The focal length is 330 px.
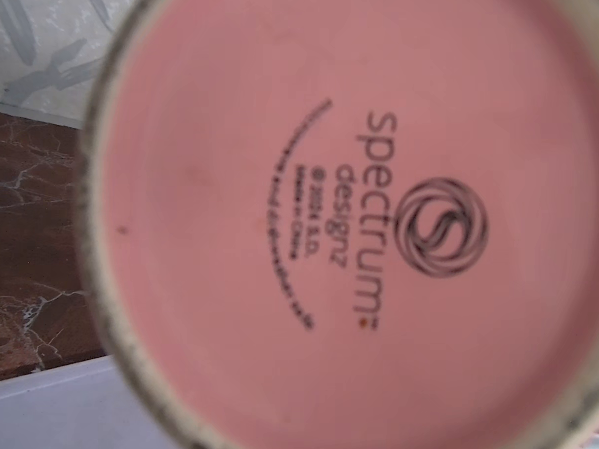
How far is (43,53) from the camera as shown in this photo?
1.466 ft

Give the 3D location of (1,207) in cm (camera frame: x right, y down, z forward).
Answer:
(-27.8, -1.5, 38.4)

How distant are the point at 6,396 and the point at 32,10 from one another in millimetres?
351

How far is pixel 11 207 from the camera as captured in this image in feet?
1.279

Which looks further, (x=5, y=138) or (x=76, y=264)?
(x=5, y=138)

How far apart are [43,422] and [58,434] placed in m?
0.014

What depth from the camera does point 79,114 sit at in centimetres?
51.8

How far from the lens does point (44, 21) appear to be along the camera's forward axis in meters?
0.422

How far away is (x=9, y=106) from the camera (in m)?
0.463

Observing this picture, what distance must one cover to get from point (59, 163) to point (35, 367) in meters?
0.224

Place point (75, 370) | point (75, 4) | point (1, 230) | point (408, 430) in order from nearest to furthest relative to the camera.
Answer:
point (408, 430) < point (75, 370) < point (1, 230) < point (75, 4)

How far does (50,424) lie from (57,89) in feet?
1.207

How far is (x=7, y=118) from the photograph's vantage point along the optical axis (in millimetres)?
441

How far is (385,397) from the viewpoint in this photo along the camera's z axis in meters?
0.058

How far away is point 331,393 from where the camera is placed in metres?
0.061

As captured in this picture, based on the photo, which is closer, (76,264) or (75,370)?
(75,370)

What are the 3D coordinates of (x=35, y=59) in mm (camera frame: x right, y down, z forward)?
(-291, -175, 449)

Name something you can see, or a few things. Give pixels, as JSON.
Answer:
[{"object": "mug", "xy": [365, 226]}]
